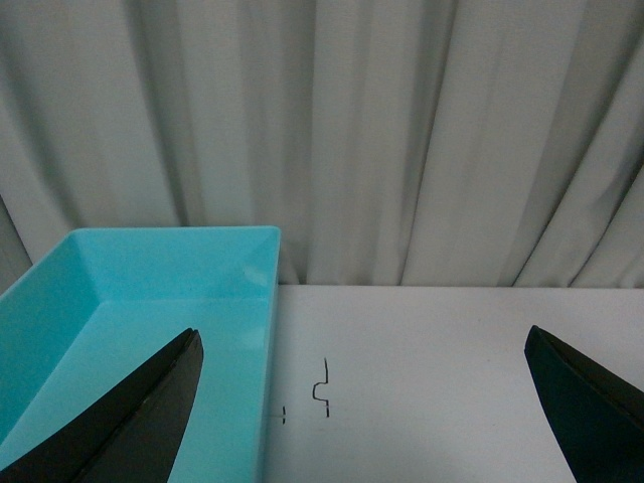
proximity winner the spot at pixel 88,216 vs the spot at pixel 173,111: the spot at pixel 173,111
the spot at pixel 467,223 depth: 48.5 cm
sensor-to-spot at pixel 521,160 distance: 43.4 cm
